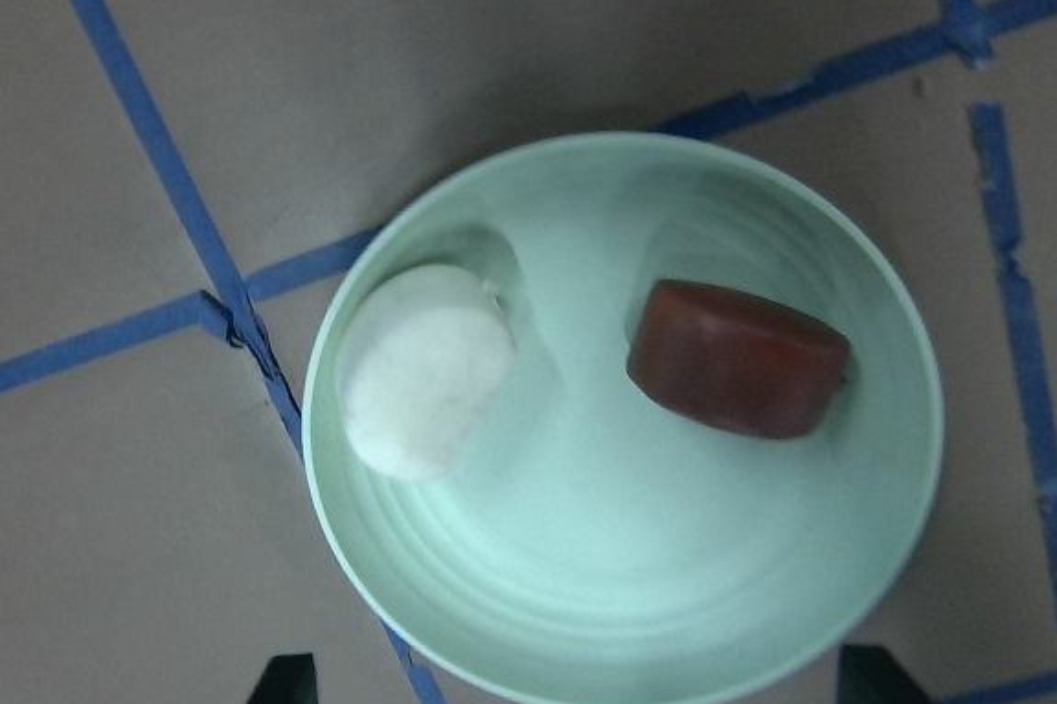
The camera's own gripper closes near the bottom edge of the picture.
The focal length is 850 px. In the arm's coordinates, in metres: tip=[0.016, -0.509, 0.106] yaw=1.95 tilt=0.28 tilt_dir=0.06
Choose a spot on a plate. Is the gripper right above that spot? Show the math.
Plate: pixel (616, 557)
Where the gripper would land: (576, 420)
Offset right in the picture ≈ 0.015 m
Offset up in the picture ≈ -0.050 m
Picture right, in the arm's axes = (cos(yaw), sin(yaw)) = (cos(1.95), sin(1.95)) = (-0.370, 0.929)
Picture up, in the arm's axes = (-sin(yaw), cos(yaw)) = (-0.929, -0.370)
Move = offset right × picture right + offset up × picture up = 0.015 × (-0.370, 0.929) + (-0.050) × (-0.929, -0.370) = (0.041, 0.032) m
Goal = tip + move = (0.016, -0.509) + (0.041, 0.032) = (0.057, -0.477) m
Length of the move = √(0.041² + 0.032²) = 0.052 m
Lined up (within 0.02 m)? 0.052 ≥ 0.02, so no
